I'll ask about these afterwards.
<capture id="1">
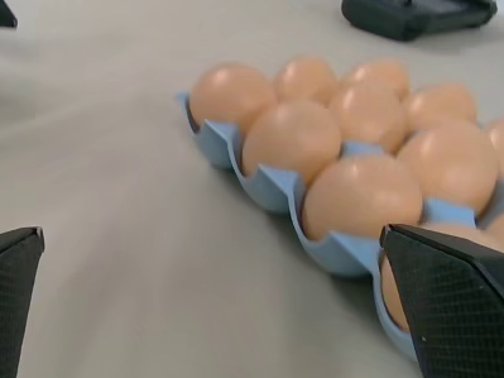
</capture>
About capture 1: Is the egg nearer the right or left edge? right
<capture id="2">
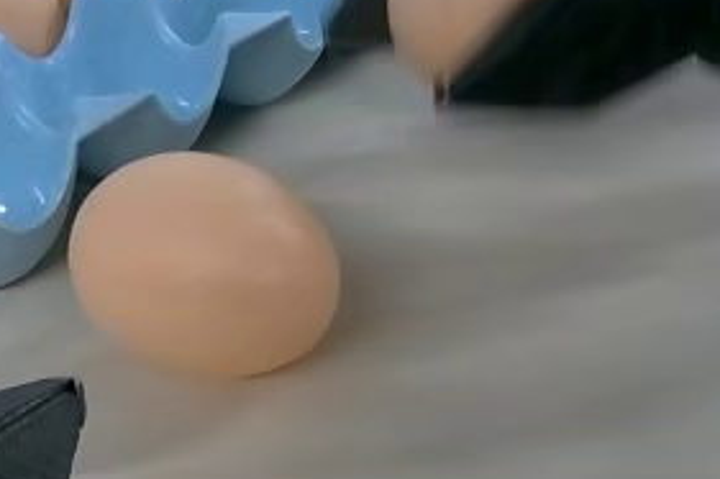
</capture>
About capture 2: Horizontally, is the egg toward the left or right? left
